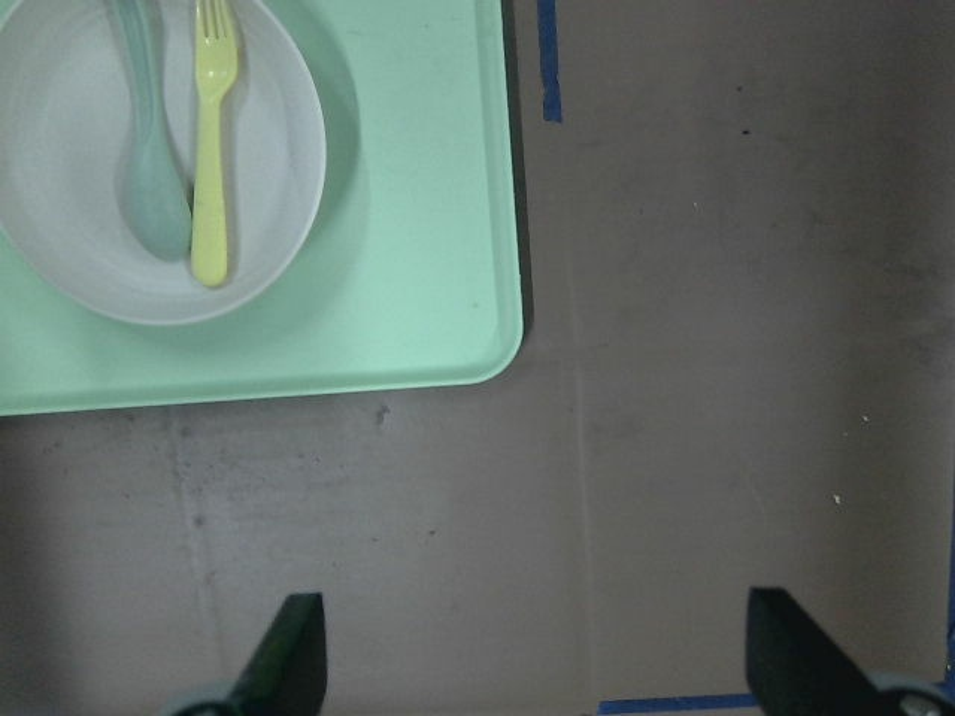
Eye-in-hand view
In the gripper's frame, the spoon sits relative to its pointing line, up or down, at 12 cm up.
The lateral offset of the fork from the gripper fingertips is 16 cm to the left.
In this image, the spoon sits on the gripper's left.
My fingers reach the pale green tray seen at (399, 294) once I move 6 cm to the left, 7 cm up and 26 cm forward.
